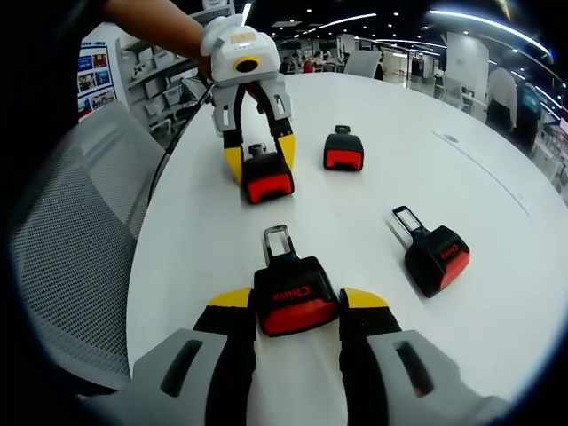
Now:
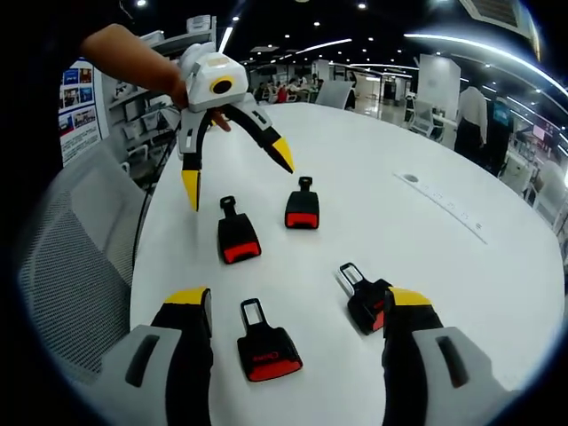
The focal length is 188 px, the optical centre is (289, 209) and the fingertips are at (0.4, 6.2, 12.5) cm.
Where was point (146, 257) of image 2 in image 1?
[160, 203]
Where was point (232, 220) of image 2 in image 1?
[259, 158]
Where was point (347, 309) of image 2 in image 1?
[404, 262]
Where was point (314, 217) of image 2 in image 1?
[358, 156]
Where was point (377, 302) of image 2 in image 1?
[443, 251]
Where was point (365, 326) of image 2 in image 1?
[428, 284]
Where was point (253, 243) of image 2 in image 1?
[284, 176]
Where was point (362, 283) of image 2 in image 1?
[420, 230]
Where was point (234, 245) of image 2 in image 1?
[261, 177]
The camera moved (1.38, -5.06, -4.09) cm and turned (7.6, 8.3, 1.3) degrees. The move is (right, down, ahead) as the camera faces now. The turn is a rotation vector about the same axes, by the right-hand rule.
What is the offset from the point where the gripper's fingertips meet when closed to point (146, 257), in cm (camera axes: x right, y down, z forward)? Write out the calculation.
Match in image 1: (160, 203)
Lens distortion: too large to triangulate
Estimated depth ≈ 23.8 cm
Right of the camera ≈ -23.6 cm
Down from the camera ≈ 8.0 cm
From the fingertips = (right, down, depth) − fingertips = (-23.6, 8.0, 23.8) − (0.4, 6.2, 12.5) = (-24.0, 1.8, 11.3) cm
Is that point where the fingertips would close? no
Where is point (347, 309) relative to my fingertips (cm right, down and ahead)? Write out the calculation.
Match in image 1: (404, 262)
Lens distortion: too large to triangulate
Estimated depth ≈ 18.2 cm
Right of the camera ≈ 6.5 cm
Down from the camera ≈ 11.1 cm
From the fingertips = (right, down, depth) − fingertips = (6.5, 11.1, 18.2) − (0.4, 6.2, 12.5) = (6.1, 4.9, 5.7) cm
Is that point where the fingertips would close? no
